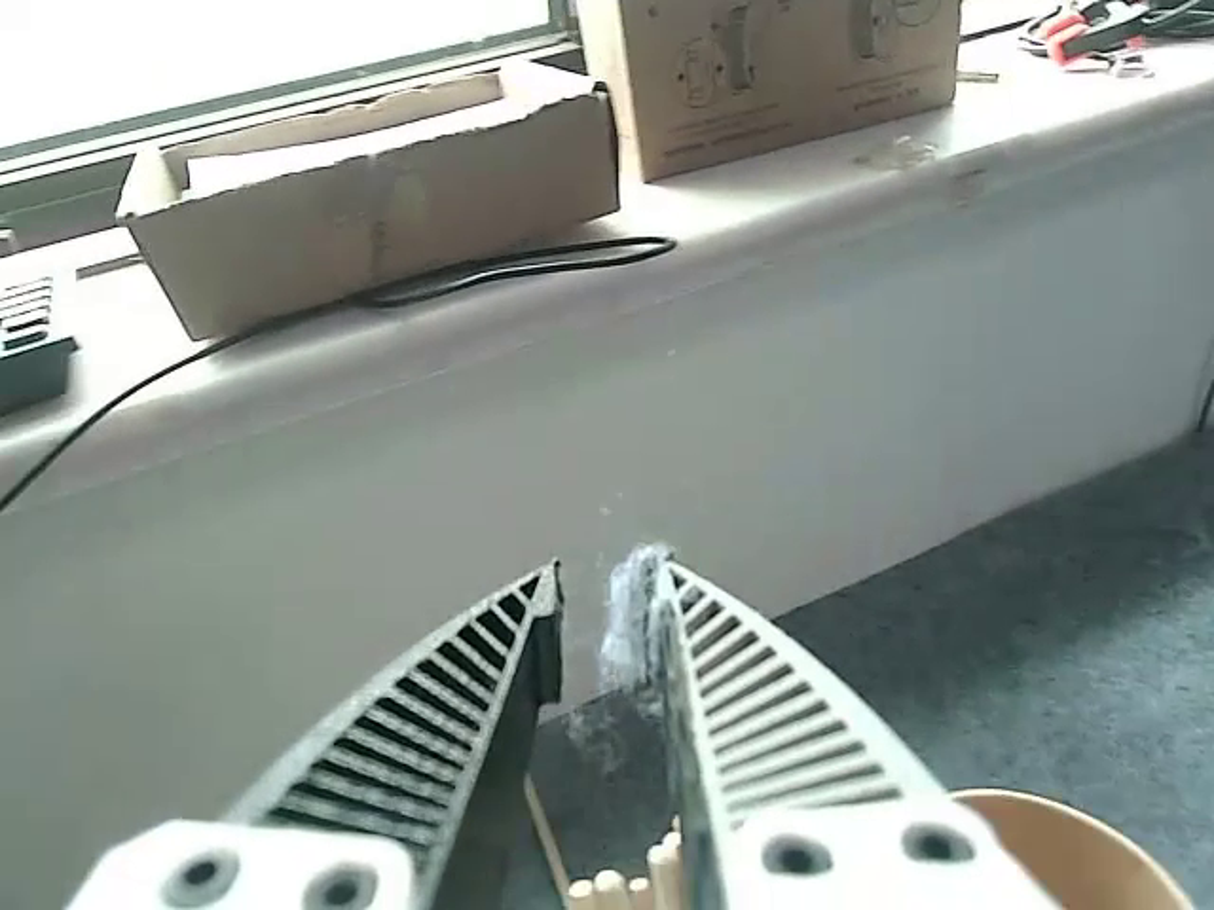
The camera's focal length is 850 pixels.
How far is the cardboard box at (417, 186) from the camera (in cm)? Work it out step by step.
Physical size ≈ 17.5 cm
Opposite edges: (142, 252), (613, 140)
Size in the image = √((613 − 142)² + (252 − 140)²) = 484 px
Depth = focal length × physical size ÷ size in the image = 850 × 17.5 ÷ 484 = 30.7 cm
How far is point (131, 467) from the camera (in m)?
0.314
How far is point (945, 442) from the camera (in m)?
0.513
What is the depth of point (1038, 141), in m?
0.408
